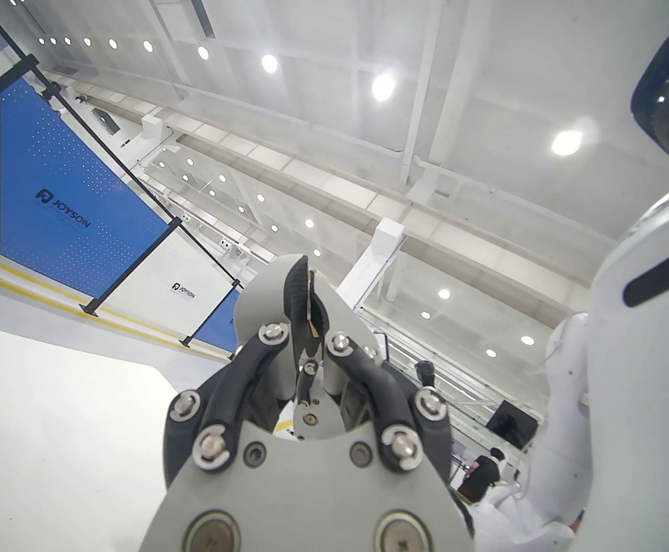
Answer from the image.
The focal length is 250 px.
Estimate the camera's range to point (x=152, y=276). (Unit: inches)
About 97.6 in.

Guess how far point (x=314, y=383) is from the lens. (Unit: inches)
Point (x=314, y=383) sits about 7.3 in away.

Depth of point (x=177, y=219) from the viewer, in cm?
240.4 cm.

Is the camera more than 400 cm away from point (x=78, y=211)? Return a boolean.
false

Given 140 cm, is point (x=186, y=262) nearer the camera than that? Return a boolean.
false

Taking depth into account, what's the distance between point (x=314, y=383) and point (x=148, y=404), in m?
Around 0.516 m, point to point.

